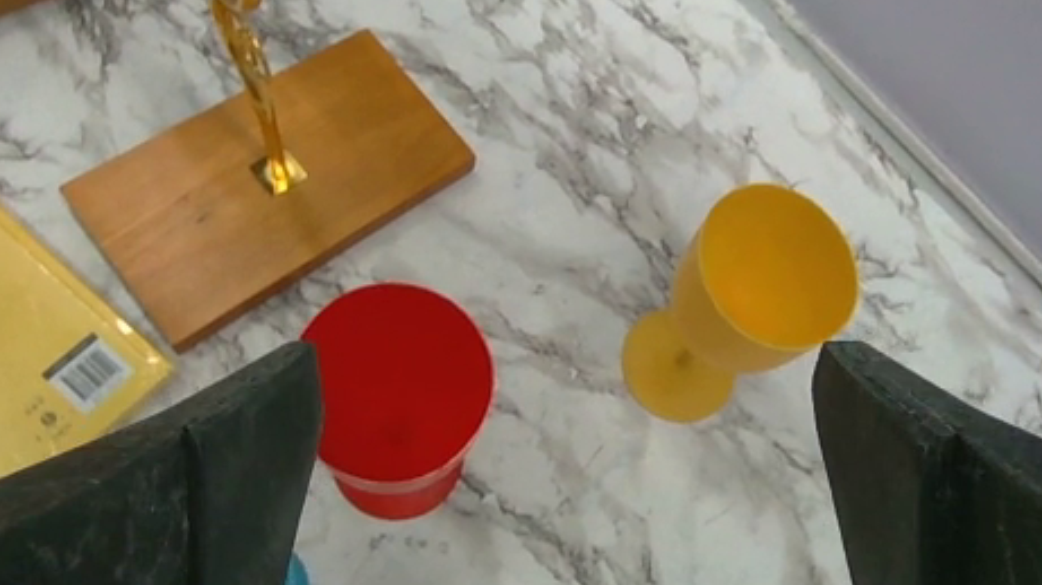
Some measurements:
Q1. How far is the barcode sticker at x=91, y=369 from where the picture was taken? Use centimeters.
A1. 47.6 centimeters.

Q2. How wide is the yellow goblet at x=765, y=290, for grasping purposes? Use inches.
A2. 2.7 inches.

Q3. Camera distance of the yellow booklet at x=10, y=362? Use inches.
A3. 18.4 inches.

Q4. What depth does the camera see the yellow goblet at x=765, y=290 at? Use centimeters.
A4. 47.5 centimeters.

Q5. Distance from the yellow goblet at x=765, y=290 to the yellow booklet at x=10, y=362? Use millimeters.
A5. 403 millimeters.

